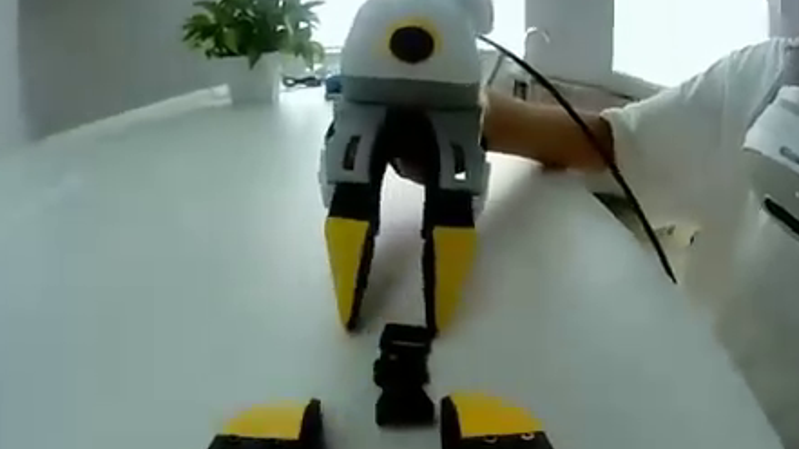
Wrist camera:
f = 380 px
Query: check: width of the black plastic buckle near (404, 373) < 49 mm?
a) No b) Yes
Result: b) Yes
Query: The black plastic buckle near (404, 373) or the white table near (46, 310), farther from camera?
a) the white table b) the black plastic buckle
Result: a) the white table
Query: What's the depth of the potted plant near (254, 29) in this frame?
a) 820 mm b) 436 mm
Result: a) 820 mm
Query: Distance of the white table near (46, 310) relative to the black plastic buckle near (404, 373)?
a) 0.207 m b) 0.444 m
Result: a) 0.207 m
